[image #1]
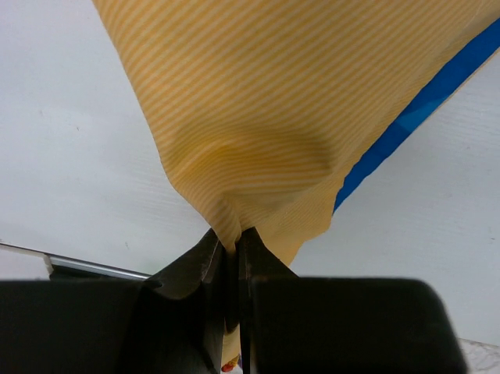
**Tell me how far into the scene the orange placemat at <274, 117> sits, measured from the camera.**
131mm.

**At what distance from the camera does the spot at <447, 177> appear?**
189mm.

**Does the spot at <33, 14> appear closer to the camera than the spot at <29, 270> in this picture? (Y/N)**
Y.

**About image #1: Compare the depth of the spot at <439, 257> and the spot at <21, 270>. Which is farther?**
The spot at <21, 270>.

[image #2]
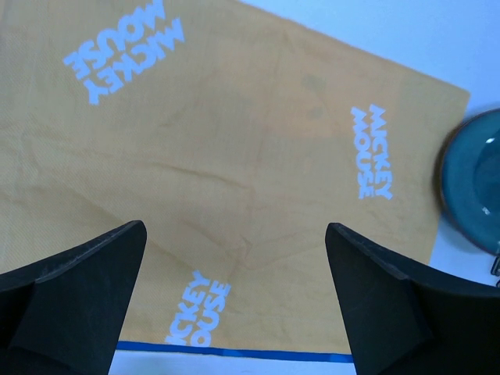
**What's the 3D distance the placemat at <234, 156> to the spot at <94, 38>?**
188mm.

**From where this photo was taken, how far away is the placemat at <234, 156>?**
357mm.

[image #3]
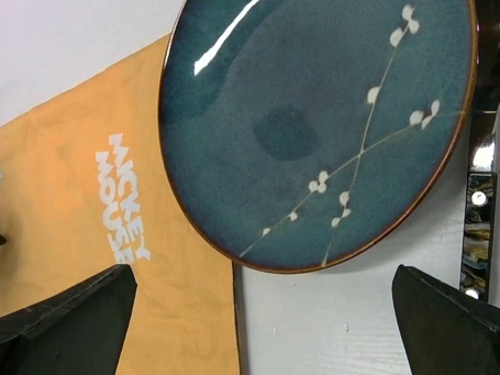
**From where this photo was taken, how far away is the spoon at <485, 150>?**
196mm.

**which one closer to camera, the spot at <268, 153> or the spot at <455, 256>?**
The spot at <455, 256>.

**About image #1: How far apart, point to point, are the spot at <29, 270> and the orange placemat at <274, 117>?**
302mm.

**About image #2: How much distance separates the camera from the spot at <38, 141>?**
303mm.

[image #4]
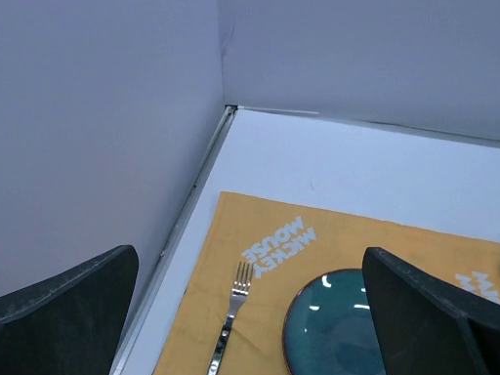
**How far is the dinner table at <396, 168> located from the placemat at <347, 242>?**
207mm.

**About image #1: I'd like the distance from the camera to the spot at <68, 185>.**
229mm.

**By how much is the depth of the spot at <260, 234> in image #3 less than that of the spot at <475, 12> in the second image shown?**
168mm.

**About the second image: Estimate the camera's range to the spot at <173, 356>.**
363mm.

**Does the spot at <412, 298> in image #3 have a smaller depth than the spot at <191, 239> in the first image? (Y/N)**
Y.

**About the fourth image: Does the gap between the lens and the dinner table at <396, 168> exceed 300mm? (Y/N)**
Y.

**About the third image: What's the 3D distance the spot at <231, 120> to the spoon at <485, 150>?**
158mm.

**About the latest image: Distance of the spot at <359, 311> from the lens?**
526mm.

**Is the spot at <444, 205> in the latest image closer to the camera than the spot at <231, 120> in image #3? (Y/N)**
N.

